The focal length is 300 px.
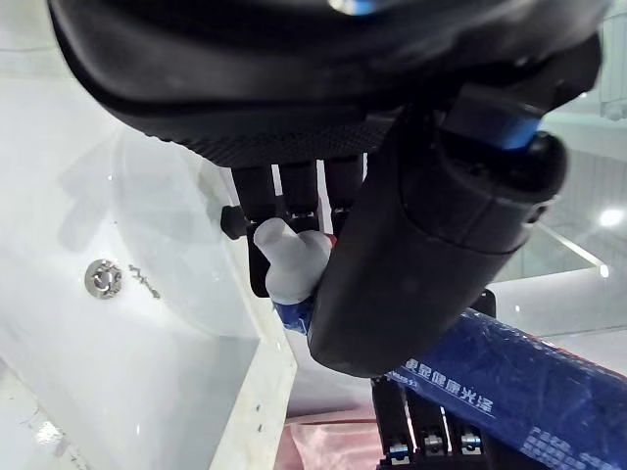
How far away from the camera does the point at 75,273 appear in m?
0.375

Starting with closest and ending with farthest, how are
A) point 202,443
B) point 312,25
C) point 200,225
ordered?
point 312,25, point 202,443, point 200,225

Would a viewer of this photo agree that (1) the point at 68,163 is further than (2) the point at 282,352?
No

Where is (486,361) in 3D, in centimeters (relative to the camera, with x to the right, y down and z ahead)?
(4.8, 3.4, 8.8)

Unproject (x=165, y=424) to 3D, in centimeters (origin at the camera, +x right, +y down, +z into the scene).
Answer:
(-21.7, 23.7, 40.0)

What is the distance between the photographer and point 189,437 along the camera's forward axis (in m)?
0.390

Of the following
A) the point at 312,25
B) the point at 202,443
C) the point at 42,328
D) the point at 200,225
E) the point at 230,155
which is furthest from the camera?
the point at 200,225

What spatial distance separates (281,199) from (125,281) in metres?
0.416

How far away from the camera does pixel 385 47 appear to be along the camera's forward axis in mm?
40

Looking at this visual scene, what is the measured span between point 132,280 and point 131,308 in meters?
0.042

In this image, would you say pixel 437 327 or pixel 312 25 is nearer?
pixel 312 25

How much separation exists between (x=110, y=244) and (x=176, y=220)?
0.299 feet

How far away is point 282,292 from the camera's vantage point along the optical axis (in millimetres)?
105

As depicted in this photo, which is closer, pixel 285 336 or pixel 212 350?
pixel 212 350

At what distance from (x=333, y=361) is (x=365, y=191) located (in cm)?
4.8

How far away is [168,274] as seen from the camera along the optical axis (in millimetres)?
480

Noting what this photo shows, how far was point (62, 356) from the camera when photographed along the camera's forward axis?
1.134 ft

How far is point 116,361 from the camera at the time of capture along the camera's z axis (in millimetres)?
410

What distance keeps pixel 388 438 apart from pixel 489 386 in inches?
4.78

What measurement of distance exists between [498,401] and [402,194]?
0.246 ft

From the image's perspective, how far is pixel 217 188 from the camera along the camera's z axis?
49.2cm

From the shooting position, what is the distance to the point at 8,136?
26.3cm

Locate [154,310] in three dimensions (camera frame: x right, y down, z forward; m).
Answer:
(-0.277, 0.101, 0.478)
